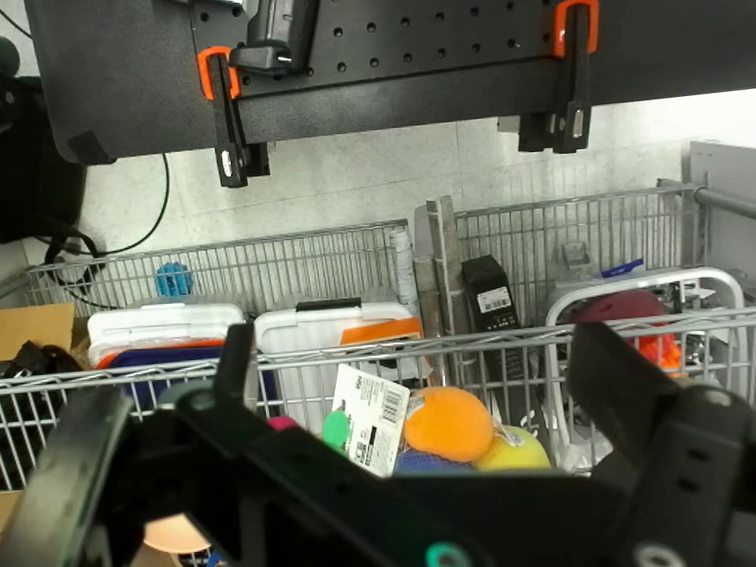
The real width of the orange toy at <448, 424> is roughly 8 cm.
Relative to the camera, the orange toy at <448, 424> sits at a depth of 53 cm.
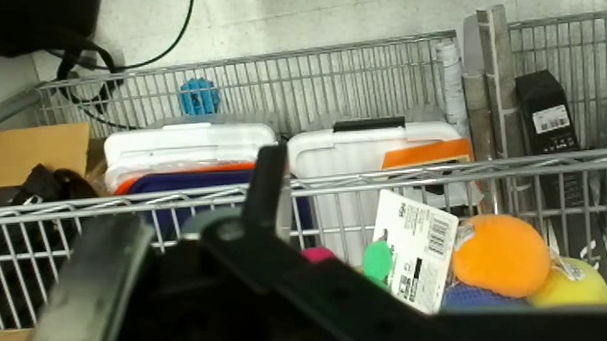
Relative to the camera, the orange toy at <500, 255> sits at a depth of 53 cm.
